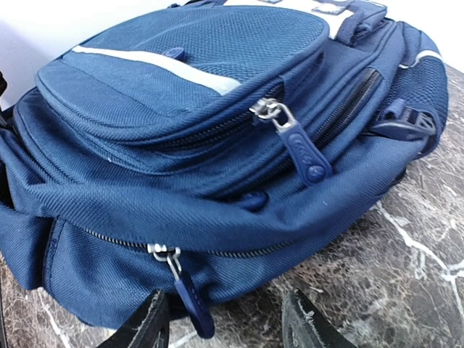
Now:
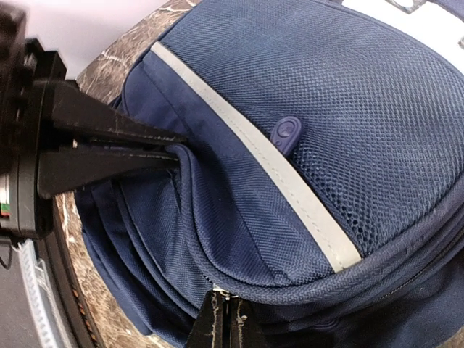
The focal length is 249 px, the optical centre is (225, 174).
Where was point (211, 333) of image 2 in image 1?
on the gripper
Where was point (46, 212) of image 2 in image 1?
moved
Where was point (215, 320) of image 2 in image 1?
on the gripper
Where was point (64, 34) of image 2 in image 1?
[56, 45]
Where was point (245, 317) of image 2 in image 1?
on the gripper
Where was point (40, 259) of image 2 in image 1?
out of view
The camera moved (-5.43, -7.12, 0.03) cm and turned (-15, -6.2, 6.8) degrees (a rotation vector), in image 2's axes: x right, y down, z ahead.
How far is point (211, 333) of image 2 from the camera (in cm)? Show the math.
Match in image 1: it moves with the camera, so can't triangulate
Estimated depth ≈ 6.4 cm
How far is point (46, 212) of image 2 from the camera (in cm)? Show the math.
Match in image 1: it moved, so can't triangulate
Estimated depth ≈ 9.5 cm
